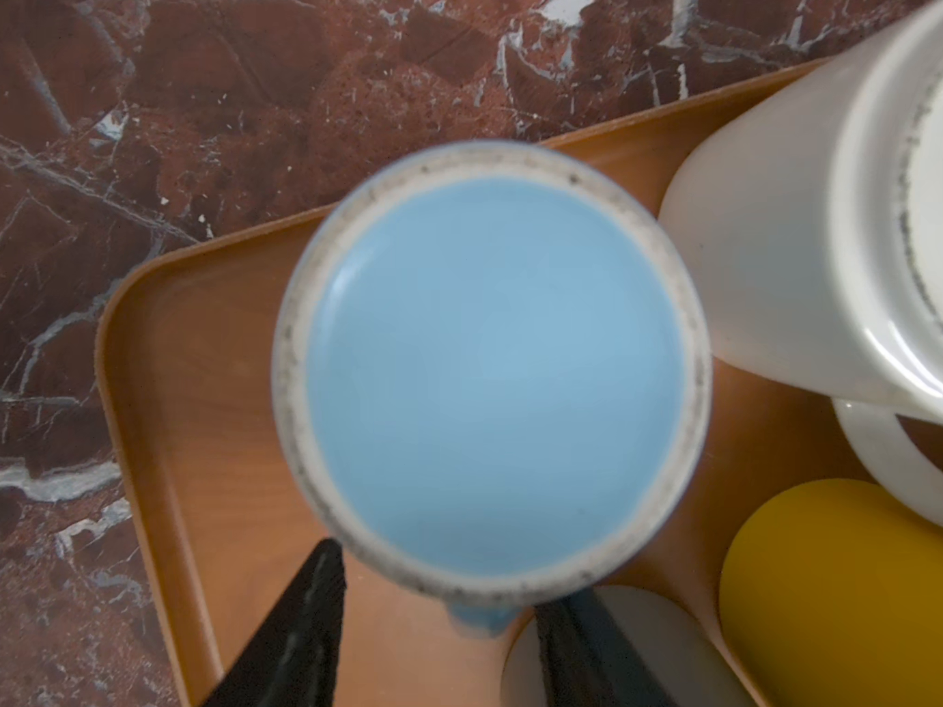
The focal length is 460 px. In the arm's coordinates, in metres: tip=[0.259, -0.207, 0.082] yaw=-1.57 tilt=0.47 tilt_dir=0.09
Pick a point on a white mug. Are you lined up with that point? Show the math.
White mug: at (879, 222)
Spot straight below the gripper: (441, 454)
Error right in the image ~ 0.080 m
Error up in the image ~ 0.064 m
Image right, in the arm's axes = (cos(yaw), sin(yaw)) = (cos(-1.57), sin(-1.57)) = (0.001, -1.000)
Image up, in the arm's axes = (-sin(yaw), cos(yaw)) = (1.000, 0.001)
Move = error right * image right + error up * image up = 0.080 * (0.001, -1.000) + 0.064 * (1.000, 0.001) = (0.064, -0.080) m
Target = tip + move = (0.259, -0.207) + (0.064, -0.080) = (0.323, -0.287) m
Length of the move = sqrt(0.064**2 + (-0.080)**2) = 0.102 m
Lined up (within 0.02 m)? 0.102 >= 0.02, so no
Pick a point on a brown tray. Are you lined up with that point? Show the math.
Brown tray: at (228, 529)
Spot straight below the gripper: (441, 454)
Error right in the image ~ -0.080 m
Error up in the image ~ -0.028 m
Image right, in the arm's axes = (cos(yaw), sin(yaw)) = (cos(-1.57), sin(-1.57)) = (0.001, -1.000)
Image up, in the arm's axes = (-sin(yaw), cos(yaw)) = (1.000, 0.001)
Move = error right * image right + error up * image up = -0.080 * (0.001, -1.000) + (-0.028) * (1.000, 0.001) = (-0.028, 0.080) m
Target = tip + move = (0.259, -0.207) + (-0.028, 0.080) = (0.231, -0.127) m
Length of the move = sqrt((-0.028)**2 + 0.080**2) = 0.085 m
Lined up (within 0.02 m)? 0.085 >= 0.02, so no
